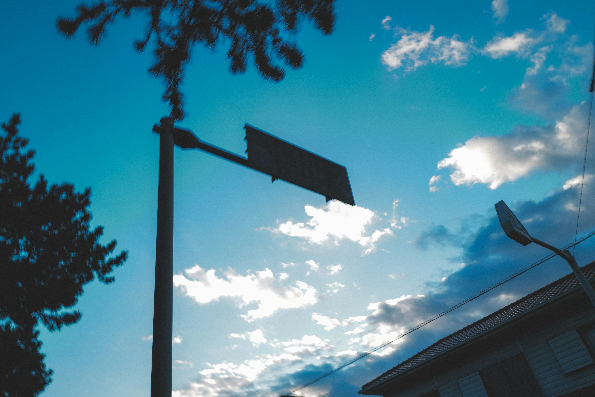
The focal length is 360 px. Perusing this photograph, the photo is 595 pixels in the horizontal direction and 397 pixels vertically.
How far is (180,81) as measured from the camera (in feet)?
16.1

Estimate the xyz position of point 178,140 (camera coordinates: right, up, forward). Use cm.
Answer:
(-123, 60, 370)

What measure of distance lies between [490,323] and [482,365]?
228cm

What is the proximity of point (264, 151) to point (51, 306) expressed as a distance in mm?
12595

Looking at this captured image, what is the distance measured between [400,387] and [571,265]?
40.3 ft

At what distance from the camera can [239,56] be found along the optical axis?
5.10 m

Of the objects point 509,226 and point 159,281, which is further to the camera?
point 509,226

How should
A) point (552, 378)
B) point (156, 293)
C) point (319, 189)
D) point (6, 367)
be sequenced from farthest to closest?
1. point (552, 378)
2. point (6, 367)
3. point (319, 189)
4. point (156, 293)

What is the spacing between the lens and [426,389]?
17.1m

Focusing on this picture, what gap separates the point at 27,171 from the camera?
1305 centimetres

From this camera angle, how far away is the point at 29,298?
12008 millimetres

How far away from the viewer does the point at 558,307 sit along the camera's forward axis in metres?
13.8

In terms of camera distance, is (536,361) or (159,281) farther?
(536,361)

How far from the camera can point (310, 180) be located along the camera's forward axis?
14.3 ft

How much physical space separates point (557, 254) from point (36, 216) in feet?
52.7

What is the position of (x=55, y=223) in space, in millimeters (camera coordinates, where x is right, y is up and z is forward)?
(-8707, -918, 12898)

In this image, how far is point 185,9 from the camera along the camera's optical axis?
15.7ft

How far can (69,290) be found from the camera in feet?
41.2

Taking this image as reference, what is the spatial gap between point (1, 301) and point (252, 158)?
12253 mm

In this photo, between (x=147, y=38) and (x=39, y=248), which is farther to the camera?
(x=39, y=248)

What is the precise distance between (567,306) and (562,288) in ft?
5.70

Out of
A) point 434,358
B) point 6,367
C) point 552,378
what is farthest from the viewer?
point 434,358

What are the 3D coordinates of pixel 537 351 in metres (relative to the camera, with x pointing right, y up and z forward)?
(9.46, -6.03, 14.13)
